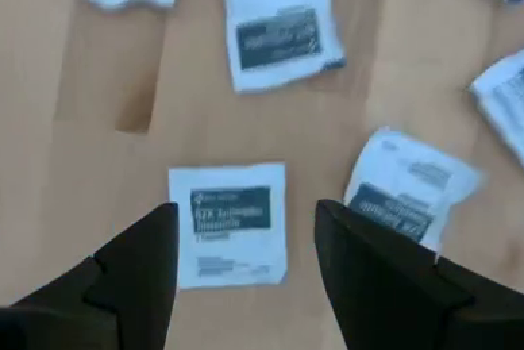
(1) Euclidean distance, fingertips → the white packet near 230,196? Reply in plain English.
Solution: Straight-line range from the fingertips to the white packet near 230,196: 8.6cm.
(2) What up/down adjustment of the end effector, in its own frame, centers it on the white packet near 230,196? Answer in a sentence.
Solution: The gripper's vertical error to the white packet near 230,196, expressed in its own frame, is 3.5cm down.
